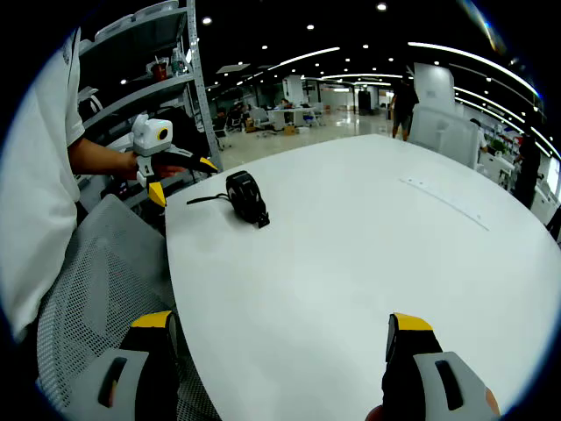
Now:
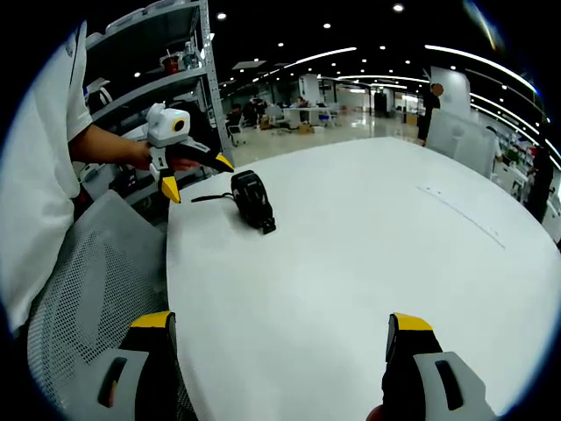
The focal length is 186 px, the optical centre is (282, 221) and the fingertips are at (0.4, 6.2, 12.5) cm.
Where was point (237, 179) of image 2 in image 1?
[232, 179]
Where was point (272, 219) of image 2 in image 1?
[266, 213]
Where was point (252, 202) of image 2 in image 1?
[247, 199]
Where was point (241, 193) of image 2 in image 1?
[237, 192]
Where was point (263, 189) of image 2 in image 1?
[256, 187]
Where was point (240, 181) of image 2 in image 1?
[235, 180]
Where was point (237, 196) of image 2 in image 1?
[232, 195]
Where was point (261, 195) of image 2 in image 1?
[255, 193]
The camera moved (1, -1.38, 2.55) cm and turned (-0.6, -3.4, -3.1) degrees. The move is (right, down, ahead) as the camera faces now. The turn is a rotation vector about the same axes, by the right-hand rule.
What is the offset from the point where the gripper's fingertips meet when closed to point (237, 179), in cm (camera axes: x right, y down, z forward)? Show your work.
Match in image 1: (232, 179)
Lens distortion: small
With the camera's turn undone = (232, 179) rotated by (0.6, 3.4, 3.1) degrees = (246, 175)
Disparity in x = 246 − 237 = 9 px, too small to triangulate
Depth by eye ≈ 32.1 cm
Right of the camera ≈ -8.2 cm
Down from the camera ≈ -7.6 cm
Offset = (right, down, depth) − fingertips = (-8.2, -7.6, 32.1) − (0.4, 6.2, 12.5) = (-8.6, -13.8, 19.6) cm
Between the fingers? no
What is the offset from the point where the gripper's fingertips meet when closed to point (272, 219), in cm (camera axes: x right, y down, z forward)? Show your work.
Match in image 1: (266, 213)
Lens distortion: small
With the camera's turn undone = (266, 213) rotated by (0.6, 3.4, 3.1) degrees = (278, 211)
Disparity in y = 211 − 219 = -8 px, too small to triangulate
Depth by eye ≈ 32.2 cm
Right of the camera = (x − centre x) × depth ÷ focal length = (272 − 282) × 32.2 ÷ 186 = -1.7 cm
Down from the camera = (y − centre y) × depth ÷ focal length = (219 − 221) × 32.2 ÷ 186 = -0.3 cm
Offset = (right, down, depth) − fingertips = (-1.7, -0.3, 32.2) − (0.4, 6.2, 12.5) = (-2.1, -6.5, 19.7) cm
Between the fingers? no
